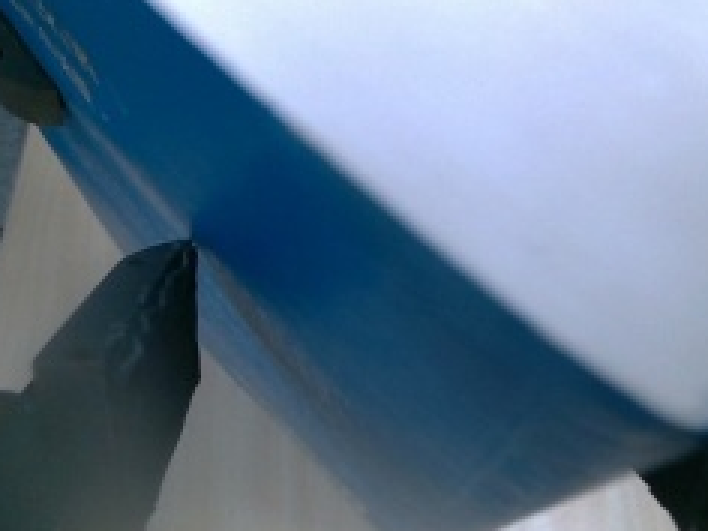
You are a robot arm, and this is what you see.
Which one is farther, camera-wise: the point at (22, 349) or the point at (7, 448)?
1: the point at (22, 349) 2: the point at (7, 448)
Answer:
1
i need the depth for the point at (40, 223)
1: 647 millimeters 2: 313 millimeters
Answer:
2
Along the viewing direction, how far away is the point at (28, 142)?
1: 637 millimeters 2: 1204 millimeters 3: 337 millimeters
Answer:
3
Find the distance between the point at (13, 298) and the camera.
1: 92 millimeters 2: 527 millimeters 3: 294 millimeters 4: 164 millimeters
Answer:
3
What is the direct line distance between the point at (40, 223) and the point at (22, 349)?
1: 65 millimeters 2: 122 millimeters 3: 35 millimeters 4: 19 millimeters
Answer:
1
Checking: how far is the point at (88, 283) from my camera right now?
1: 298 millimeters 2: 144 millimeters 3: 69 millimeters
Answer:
1
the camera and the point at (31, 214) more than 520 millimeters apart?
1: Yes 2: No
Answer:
2
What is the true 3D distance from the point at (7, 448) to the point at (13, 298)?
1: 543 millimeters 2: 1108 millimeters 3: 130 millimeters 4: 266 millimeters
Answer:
4
